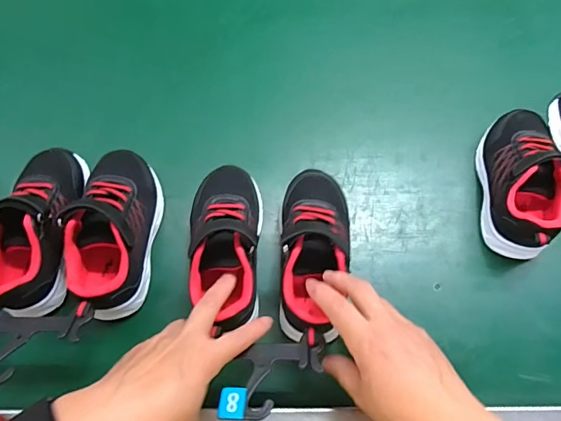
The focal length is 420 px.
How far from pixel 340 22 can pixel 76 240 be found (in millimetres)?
453

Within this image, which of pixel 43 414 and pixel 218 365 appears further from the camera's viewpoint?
pixel 218 365

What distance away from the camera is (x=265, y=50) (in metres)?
0.57

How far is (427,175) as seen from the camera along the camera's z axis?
478 millimetres

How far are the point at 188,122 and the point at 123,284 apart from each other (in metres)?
0.23

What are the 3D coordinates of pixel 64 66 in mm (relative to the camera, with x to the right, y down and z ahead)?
(-283, -190, 549)

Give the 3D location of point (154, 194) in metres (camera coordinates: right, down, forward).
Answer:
(-0.133, -0.017, 0.442)

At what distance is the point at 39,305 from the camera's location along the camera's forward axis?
39.0cm

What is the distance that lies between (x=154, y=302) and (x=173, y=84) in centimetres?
28.9

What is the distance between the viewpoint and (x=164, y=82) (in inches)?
21.79

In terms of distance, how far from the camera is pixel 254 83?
559mm

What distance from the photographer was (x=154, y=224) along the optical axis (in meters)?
0.43

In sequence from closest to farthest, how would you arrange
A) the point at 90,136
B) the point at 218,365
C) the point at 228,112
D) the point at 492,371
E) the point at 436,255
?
the point at 218,365
the point at 492,371
the point at 436,255
the point at 90,136
the point at 228,112

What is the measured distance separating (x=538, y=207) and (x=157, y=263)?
0.41 metres

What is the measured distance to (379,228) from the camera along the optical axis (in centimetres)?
45.0

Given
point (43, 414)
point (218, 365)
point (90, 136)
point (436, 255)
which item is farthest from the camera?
point (90, 136)

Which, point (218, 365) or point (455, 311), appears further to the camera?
point (455, 311)

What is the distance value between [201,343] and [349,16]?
1.646ft

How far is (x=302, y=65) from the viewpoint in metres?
0.57

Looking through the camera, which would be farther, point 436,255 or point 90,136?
point 90,136

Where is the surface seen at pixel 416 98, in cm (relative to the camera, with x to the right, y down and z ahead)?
(17.6, -14.5, 54.0)

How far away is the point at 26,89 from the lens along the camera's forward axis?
1.680ft

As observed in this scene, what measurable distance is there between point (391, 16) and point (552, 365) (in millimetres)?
480
